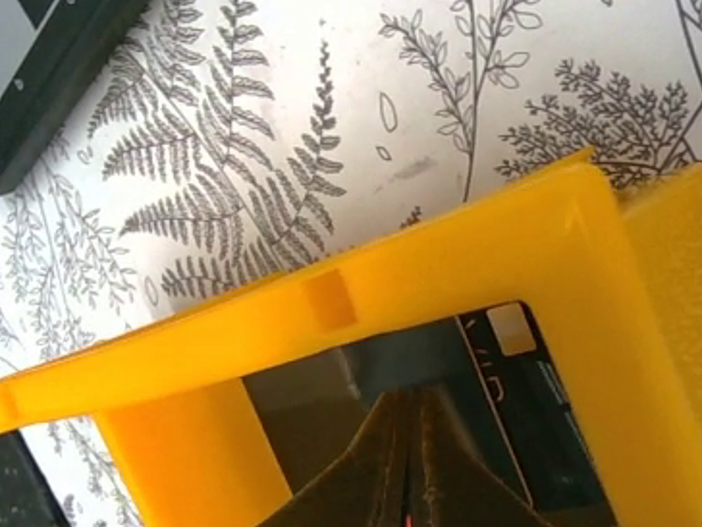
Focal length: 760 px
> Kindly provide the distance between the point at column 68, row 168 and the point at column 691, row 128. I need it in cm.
roughly 19.2 cm
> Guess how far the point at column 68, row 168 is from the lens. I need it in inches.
The point at column 68, row 168 sits about 9.9 in away.
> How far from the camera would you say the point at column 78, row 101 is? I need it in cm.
Somewhere near 22.9 cm.
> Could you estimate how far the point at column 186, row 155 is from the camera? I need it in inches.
8.5 in from the camera.
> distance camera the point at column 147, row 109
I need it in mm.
About 220 mm from the camera.
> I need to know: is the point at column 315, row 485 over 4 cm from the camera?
Yep.
